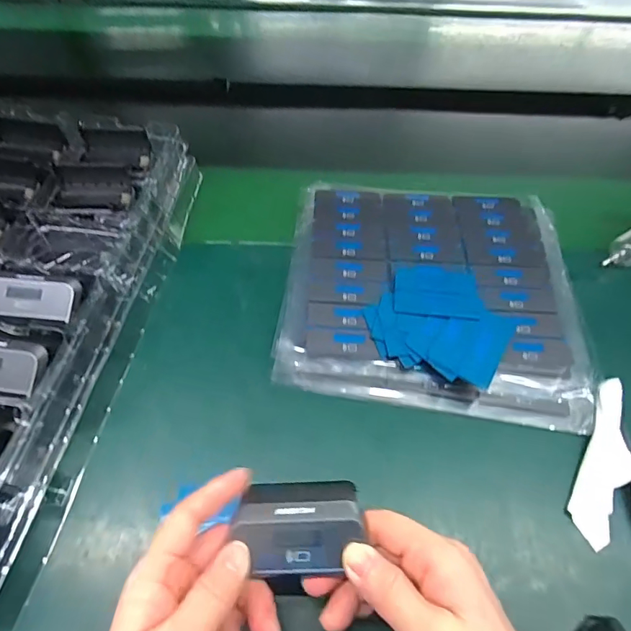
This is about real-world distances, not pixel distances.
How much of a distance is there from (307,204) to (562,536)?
0.367 metres

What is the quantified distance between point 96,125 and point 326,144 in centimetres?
42.9

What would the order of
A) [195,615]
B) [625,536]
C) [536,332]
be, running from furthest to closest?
[536,332] > [625,536] > [195,615]

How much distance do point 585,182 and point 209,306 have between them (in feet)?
1.668

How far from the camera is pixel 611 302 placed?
0.424 meters

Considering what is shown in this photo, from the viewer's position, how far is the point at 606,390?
353mm

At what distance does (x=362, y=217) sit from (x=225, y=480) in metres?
0.298

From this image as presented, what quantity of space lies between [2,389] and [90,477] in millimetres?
87

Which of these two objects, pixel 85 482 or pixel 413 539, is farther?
pixel 85 482

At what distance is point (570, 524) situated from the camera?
0.306 meters

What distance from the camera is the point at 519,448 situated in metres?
0.333

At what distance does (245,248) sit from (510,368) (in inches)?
10.89

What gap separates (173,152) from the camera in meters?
0.454

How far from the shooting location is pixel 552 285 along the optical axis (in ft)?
1.327

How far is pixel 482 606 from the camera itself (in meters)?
0.191

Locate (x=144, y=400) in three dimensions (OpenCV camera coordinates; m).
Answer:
(-0.139, 0.069, 0.348)

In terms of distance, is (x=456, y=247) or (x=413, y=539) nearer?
(x=413, y=539)

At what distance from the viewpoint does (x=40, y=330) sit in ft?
1.041

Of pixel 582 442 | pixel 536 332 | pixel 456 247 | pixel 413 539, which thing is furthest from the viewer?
pixel 456 247

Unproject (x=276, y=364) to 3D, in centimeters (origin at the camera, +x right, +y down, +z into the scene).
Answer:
(-3.3, 4.1, 35.8)

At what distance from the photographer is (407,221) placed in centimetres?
44.4

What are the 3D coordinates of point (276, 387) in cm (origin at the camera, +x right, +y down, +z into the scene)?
(-3.1, 5.9, 35.1)

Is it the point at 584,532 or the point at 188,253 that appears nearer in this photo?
the point at 584,532
